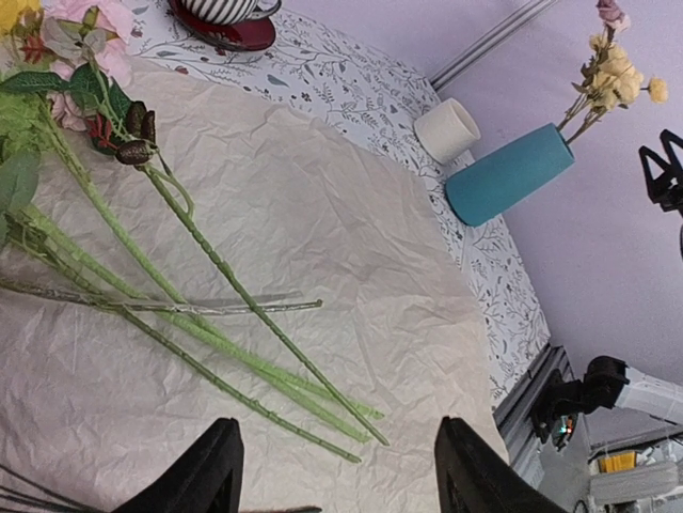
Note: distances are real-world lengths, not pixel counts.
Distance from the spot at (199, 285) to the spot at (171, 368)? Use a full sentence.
The straight-line distance between the spot at (171, 368) and the spot at (199, 285) is 2.5 inches.
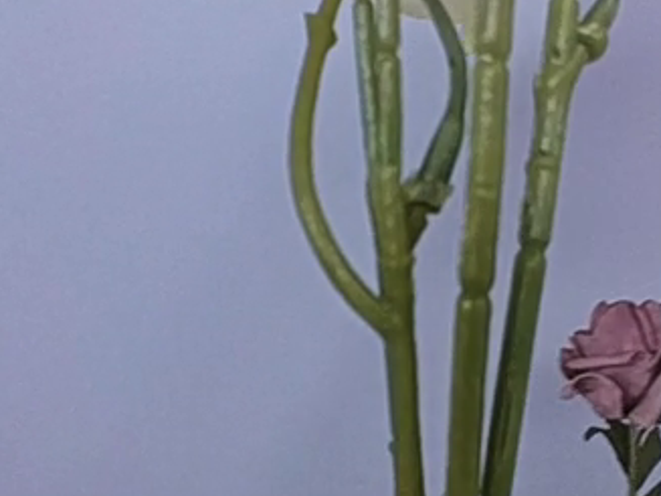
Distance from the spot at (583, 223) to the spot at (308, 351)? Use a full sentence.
The straight-line distance between the spot at (308, 351) and the spot at (583, 223) is 9.4 inches.
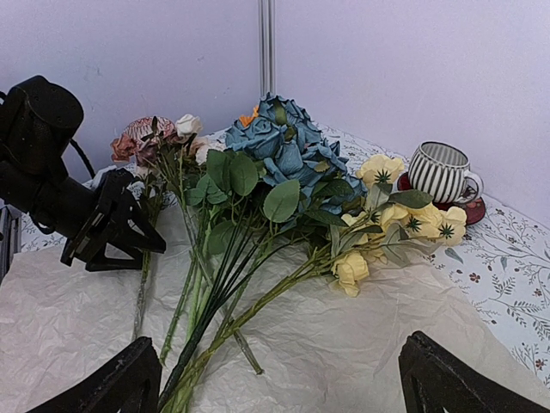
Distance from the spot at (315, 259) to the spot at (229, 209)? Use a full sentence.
The straight-line distance between the spot at (229, 209) and the spot at (315, 259) is 4.3 inches.
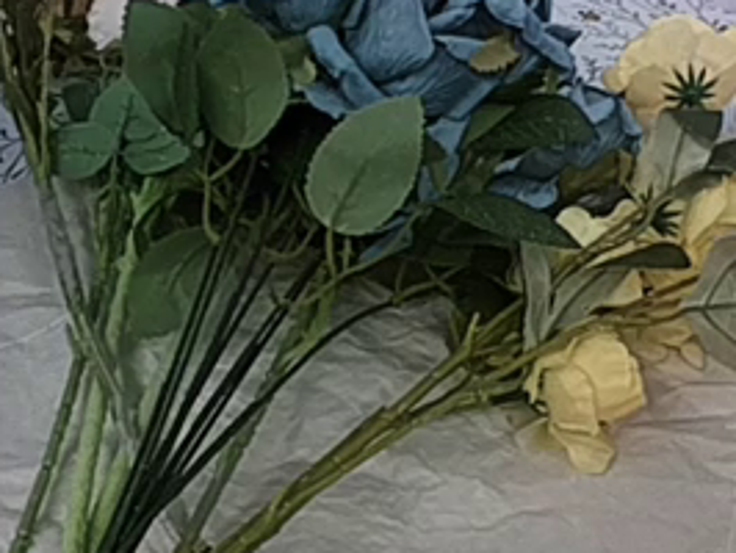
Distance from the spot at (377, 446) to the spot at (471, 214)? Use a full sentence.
The straight-line distance between the spot at (471, 214) and the spot at (377, 446) is 3.0 inches.
